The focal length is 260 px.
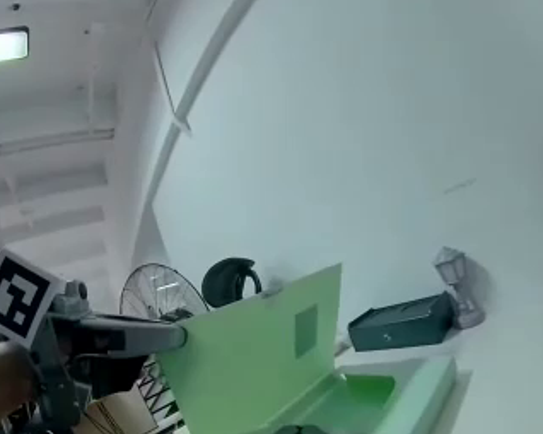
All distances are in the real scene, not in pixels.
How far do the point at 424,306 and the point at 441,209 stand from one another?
9.15 inches

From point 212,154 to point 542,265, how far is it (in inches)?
51.60

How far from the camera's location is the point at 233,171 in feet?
3.866

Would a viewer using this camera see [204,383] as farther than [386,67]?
No

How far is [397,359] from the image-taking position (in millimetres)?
438

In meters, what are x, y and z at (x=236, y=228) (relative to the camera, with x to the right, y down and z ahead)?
(-0.162, 0.049, 1.211)

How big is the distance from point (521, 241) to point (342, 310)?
1.809 feet

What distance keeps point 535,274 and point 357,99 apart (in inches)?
23.87

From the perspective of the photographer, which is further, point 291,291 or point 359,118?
point 359,118

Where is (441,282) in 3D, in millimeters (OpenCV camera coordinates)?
(411, 140, 527)

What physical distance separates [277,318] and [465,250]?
18.16 inches

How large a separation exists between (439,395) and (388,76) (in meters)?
0.704

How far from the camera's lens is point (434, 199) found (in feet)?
1.781

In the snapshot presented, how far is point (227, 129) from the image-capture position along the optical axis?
1.181 m

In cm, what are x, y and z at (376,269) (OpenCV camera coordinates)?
(29.3, 13.7, 67.1)

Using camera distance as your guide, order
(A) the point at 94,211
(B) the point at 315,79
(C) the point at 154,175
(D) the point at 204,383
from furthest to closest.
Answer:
(A) the point at 94,211, (C) the point at 154,175, (B) the point at 315,79, (D) the point at 204,383

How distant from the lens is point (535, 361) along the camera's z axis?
0.679 ft

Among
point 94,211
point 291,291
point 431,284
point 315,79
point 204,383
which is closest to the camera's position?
point 204,383

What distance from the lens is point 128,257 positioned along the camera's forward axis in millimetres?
3243

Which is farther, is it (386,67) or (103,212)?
(103,212)

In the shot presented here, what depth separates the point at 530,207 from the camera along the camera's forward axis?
37.7 cm

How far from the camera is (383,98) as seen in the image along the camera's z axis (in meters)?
0.627

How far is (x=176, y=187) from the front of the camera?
1719 mm
